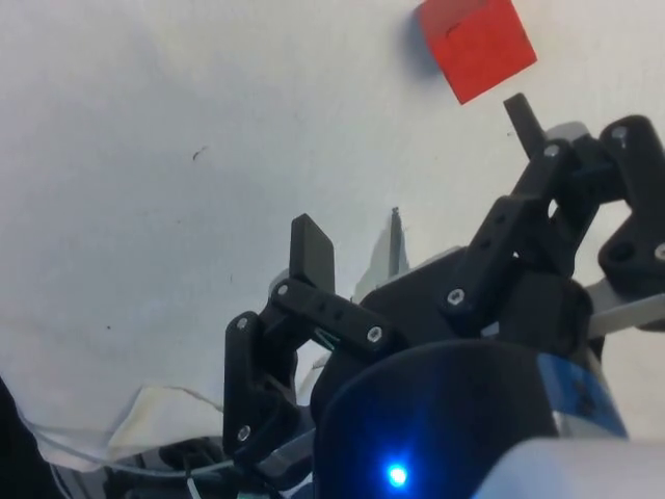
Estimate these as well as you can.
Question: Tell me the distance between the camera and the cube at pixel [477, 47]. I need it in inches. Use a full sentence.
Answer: The cube at pixel [477, 47] lies at roughly 14.3 inches from the camera.

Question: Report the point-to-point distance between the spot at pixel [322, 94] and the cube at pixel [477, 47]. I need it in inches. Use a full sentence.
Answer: The distance from the spot at pixel [322, 94] to the cube at pixel [477, 47] is 4.5 inches.

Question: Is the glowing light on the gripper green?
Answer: No, the glowing light is blue.

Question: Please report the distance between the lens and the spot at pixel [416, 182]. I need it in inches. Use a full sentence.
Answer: The spot at pixel [416, 182] sits 19.1 inches from the camera.

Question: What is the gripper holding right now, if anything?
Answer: Nothing

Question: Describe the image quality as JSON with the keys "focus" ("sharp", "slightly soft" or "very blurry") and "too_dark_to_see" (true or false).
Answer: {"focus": "slightly soft", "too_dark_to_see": false}

